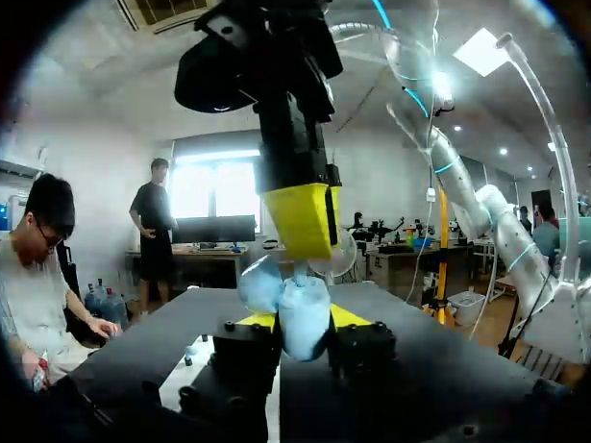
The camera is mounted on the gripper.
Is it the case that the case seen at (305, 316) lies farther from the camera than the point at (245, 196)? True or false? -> False.
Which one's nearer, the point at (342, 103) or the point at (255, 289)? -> The point at (255, 289).
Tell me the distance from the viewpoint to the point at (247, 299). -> About 9 cm.
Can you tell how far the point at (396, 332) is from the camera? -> About 31 cm.
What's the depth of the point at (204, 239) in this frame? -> About 239 cm.
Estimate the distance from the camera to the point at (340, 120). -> About 264 cm.
